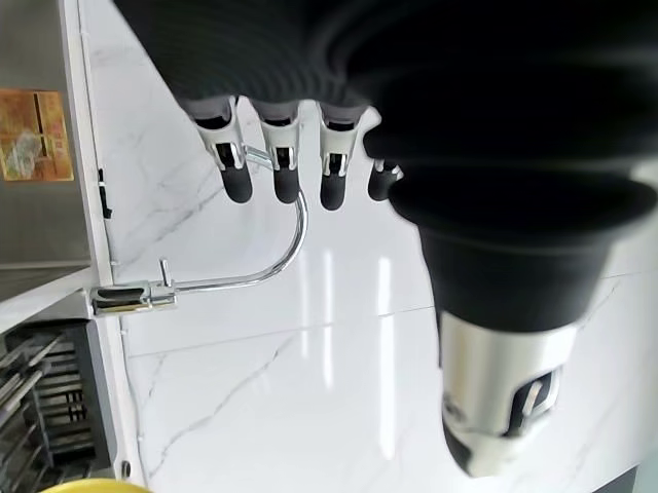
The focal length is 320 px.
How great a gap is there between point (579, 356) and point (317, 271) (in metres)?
0.846

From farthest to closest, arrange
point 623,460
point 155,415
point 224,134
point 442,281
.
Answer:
point 623,460, point 155,415, point 224,134, point 442,281

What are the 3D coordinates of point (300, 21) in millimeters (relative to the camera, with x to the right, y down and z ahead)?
(-6, -41, 53)

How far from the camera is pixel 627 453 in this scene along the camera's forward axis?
1.145 meters

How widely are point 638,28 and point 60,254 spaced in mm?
554

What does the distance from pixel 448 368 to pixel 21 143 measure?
56.2cm

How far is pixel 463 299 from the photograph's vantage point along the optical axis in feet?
0.197

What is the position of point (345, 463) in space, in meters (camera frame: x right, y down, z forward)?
(0.023, 0.491, 0.788)

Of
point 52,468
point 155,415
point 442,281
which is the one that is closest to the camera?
point 442,281

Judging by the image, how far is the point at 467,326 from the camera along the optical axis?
0.062 metres

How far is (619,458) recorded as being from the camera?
1129mm

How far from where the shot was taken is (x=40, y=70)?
0.400 metres

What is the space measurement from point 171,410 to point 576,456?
120.8 cm

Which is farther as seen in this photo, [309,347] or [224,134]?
[309,347]

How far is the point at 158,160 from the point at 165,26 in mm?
575

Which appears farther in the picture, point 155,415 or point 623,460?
point 623,460

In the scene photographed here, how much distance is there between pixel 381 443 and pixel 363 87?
91.6 centimetres

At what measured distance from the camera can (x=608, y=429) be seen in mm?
1068

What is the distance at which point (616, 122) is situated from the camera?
43 millimetres

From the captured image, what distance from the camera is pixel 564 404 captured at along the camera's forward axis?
958 millimetres

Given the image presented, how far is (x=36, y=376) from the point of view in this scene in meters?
0.299

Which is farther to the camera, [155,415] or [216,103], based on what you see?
[155,415]

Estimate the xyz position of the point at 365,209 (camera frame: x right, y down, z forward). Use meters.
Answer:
(0.065, -0.126, 0.713)
